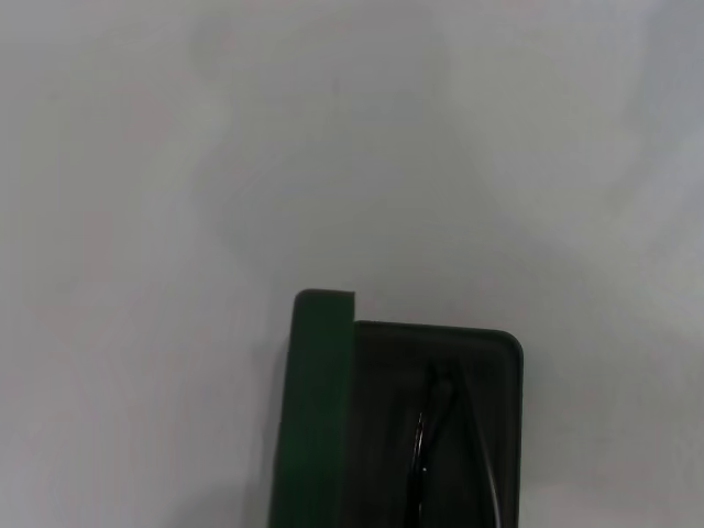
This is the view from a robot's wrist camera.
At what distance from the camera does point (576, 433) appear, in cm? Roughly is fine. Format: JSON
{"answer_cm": 23}
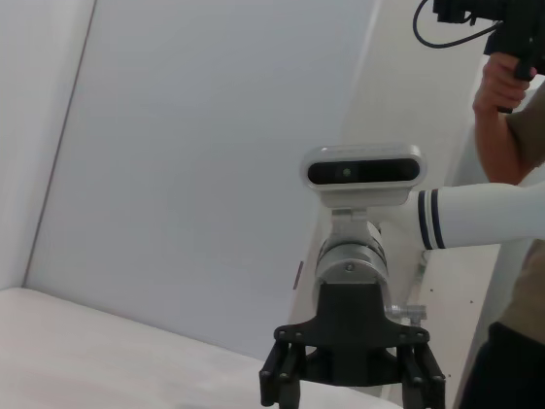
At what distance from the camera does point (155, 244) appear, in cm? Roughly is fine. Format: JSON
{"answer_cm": 86}
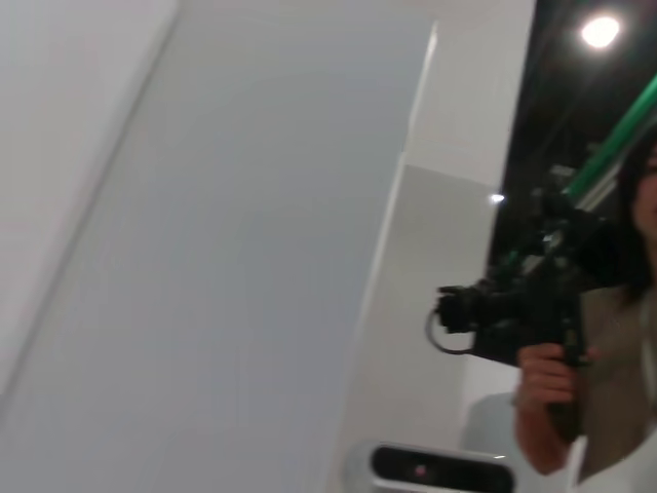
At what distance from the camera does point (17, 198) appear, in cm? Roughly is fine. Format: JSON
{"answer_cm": 67}
